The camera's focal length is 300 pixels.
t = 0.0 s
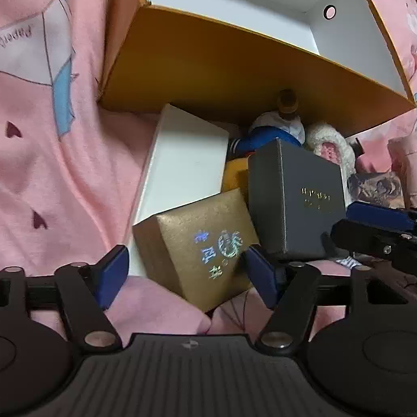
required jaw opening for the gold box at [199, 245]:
67 mm
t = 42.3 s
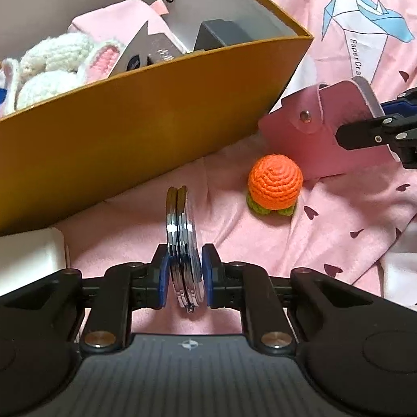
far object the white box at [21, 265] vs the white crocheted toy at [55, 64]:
the white crocheted toy
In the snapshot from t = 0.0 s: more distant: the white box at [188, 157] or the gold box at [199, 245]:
the white box
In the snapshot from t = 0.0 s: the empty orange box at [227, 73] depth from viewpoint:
194 mm
